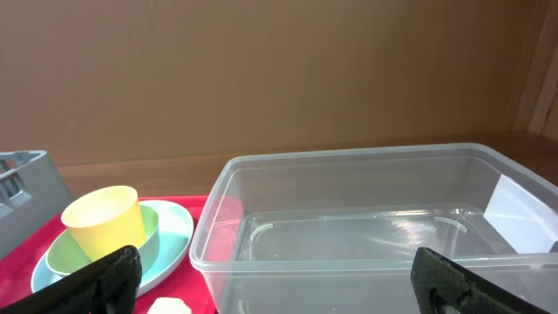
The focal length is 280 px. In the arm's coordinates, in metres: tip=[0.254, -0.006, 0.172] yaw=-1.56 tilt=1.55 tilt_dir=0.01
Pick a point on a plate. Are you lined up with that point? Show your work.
Plate: pixel (175, 218)
Spot straight below the gripper: below the image
Offset right in the image ≈ -0.155 m
Offset up in the image ≈ 0.247 m
Image right, in the arm's axes = (cos(yaw), sin(yaw)) = (cos(-1.56), sin(-1.56)) = (0.011, -1.000)
Image up, in the arm's axes = (-sin(yaw), cos(yaw)) = (1.000, 0.011)
Move = offset right × image right + offset up × image up = -0.155 × (0.011, -1.000) + 0.247 × (1.000, 0.011) = (0.245, 0.158) m
Goal = tip + move = (0.254, -0.006) + (0.245, 0.158) = (0.499, 0.152) m
Distance to move = √(0.245² + 0.158²) = 0.292 m
Lined up (within 0.02 m)? 0.292 ≥ 0.02, so no
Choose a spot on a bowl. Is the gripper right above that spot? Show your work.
Bowl: pixel (68, 258)
Spot straight below the gripper: below the image
Offset right in the image ≈ -0.244 m
Offset up in the image ≈ 0.160 m
Image right, in the arm's axes = (cos(yaw), sin(yaw)) = (cos(-1.56), sin(-1.56)) = (0.011, -1.000)
Image up, in the arm's axes = (-sin(yaw), cos(yaw)) = (1.000, 0.011)
Move = offset right × image right + offset up × image up = -0.244 × (0.011, -1.000) + 0.160 × (1.000, 0.011) = (0.157, 0.246) m
Goal = tip + move = (0.254, -0.006) + (0.157, 0.246) = (0.411, 0.240) m
Distance to move = √(0.157² + 0.246²) = 0.292 m
Lined up (within 0.02 m)? 0.292 ≥ 0.02, so no
